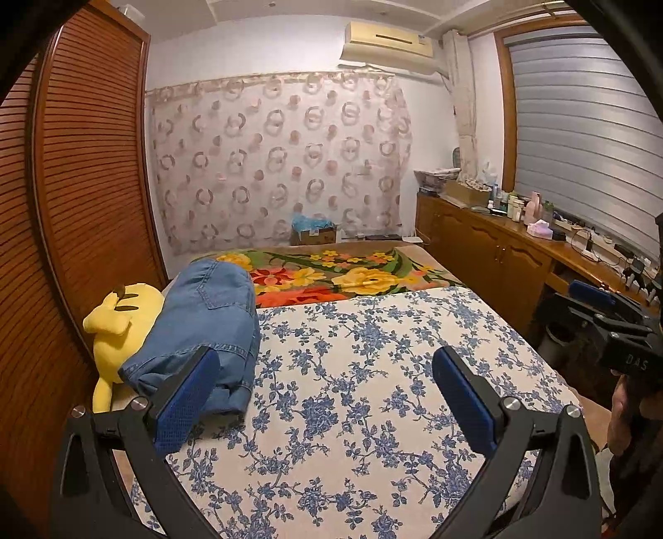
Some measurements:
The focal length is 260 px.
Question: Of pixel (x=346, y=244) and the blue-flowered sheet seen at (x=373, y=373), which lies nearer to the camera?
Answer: That would be the blue-flowered sheet seen at (x=373, y=373).

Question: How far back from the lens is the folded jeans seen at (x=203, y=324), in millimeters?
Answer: I'd estimate 339 mm.

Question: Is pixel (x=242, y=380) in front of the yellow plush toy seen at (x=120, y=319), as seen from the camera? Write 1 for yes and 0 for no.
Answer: 1

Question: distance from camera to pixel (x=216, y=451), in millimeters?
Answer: Looks like 242 mm.

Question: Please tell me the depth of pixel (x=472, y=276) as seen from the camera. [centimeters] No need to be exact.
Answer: About 161 cm.

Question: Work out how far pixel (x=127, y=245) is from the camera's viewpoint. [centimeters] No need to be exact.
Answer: 85 cm.

